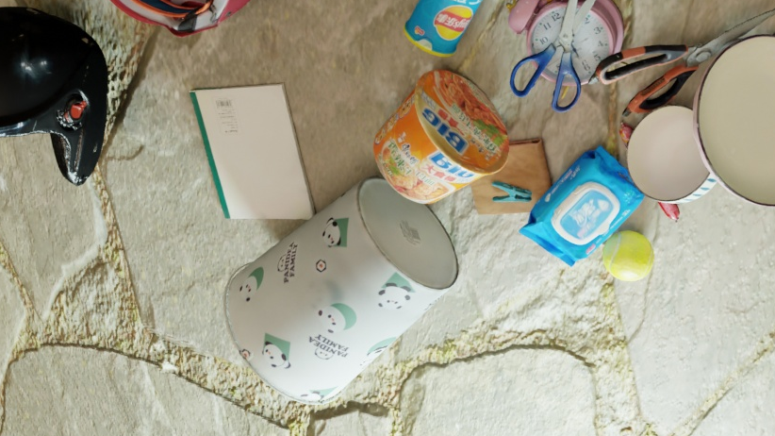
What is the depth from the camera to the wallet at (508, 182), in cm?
114.9
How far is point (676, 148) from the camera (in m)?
1.001
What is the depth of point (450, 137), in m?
1.032
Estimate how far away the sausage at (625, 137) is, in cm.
109.1
